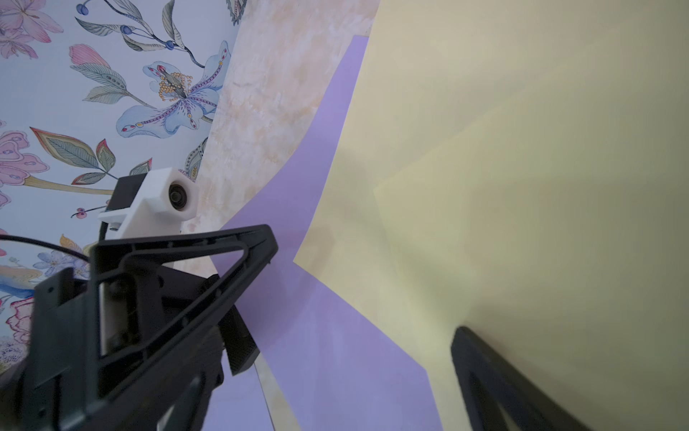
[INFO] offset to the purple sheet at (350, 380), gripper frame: Right by 0.006 m, down by 0.048 m, forward by 0.015 m
